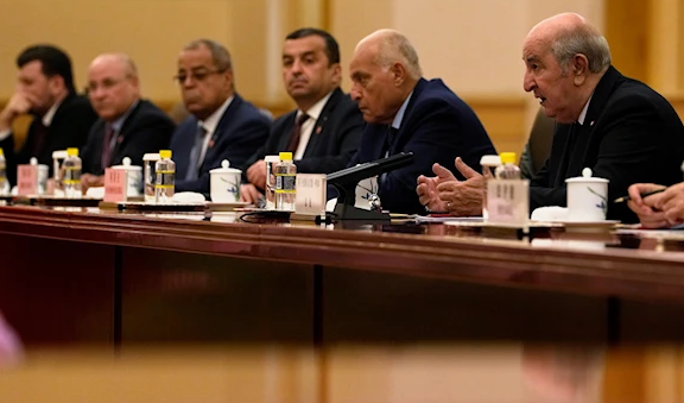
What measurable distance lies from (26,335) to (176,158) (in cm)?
463

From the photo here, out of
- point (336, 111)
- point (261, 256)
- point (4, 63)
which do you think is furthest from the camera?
point (4, 63)

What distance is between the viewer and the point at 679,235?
448cm

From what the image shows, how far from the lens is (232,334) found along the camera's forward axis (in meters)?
6.11

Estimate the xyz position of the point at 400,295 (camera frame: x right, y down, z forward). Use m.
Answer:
(0.12, 0.19, 4.99)

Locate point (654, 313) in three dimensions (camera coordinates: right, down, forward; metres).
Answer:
(0.50, 0.18, 3.82)

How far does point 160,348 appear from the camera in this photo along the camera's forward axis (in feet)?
20.6

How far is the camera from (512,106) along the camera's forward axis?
42.9ft

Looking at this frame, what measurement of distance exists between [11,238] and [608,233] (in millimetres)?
3570

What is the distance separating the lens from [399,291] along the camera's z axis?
500 cm

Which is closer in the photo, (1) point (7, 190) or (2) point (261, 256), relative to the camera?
(2) point (261, 256)

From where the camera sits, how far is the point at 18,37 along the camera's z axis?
1696cm

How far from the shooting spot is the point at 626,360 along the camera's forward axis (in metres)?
1.74

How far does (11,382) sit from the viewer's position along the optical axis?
1341 millimetres

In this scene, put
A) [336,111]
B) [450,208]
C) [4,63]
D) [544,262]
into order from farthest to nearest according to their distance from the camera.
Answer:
[4,63]
[336,111]
[450,208]
[544,262]

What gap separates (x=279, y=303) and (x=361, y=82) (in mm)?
3627

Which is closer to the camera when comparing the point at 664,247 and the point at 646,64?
the point at 664,247

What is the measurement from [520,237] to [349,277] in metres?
0.63

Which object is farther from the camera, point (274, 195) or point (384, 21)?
point (384, 21)

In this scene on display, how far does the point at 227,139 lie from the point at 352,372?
10193 millimetres

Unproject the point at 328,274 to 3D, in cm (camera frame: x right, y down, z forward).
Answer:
(-3, 16, 546)

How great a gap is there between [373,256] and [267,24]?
11.3 meters

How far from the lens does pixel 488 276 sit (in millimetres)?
4239
